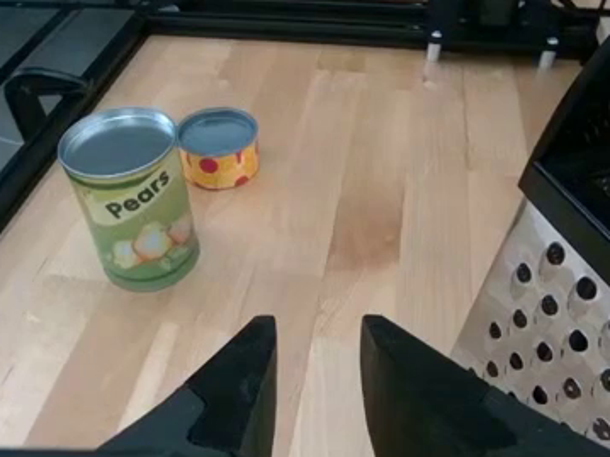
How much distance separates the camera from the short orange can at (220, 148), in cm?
40.6 centimetres

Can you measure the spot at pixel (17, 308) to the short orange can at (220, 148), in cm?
17.7 centimetres

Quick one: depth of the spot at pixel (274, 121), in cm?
48.3 centimetres

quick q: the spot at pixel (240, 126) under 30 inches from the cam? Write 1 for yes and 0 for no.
1

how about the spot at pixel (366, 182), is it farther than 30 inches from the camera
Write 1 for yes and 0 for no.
0

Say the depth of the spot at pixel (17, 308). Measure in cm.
33.8 centimetres

